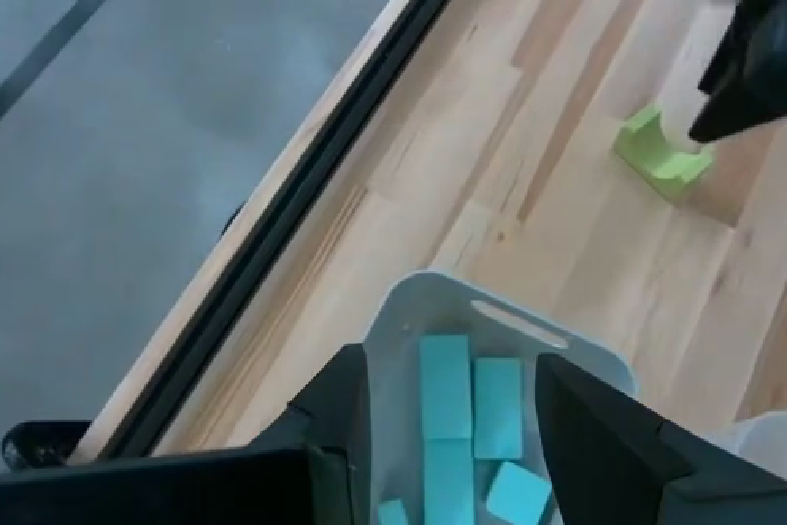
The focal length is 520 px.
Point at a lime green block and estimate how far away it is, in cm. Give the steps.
Position in the image: (668, 167)
Edges: (627, 121), (695, 180)
Size in the image = sqrt((695 - 627)**2 + (180 - 121)**2) = 90 px
Real size ~ 6.2 cm
Distance from the camera = focal length * real size / size in the image = 520 * 6.2 / 90 = 35.8 cm
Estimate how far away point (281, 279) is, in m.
0.357
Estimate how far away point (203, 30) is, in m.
1.476
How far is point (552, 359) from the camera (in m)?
0.099
